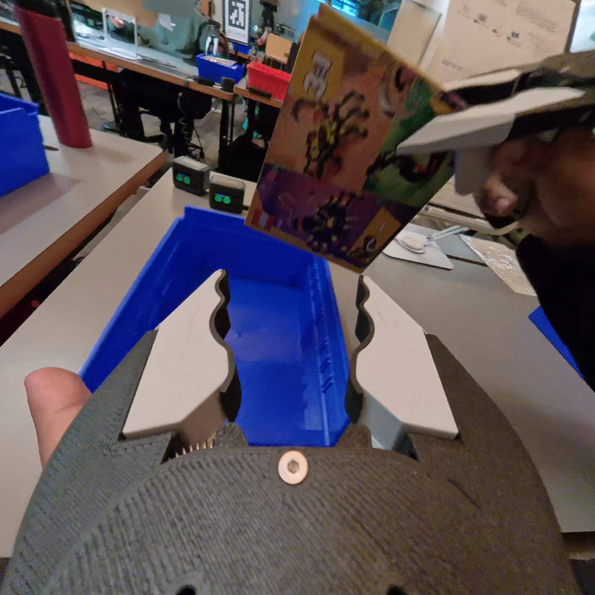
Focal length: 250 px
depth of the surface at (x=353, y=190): 20.9 centimetres
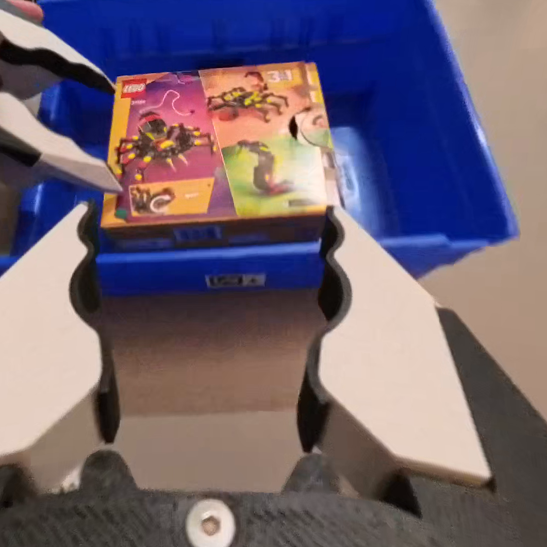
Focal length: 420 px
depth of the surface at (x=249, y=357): 29.5 centimetres
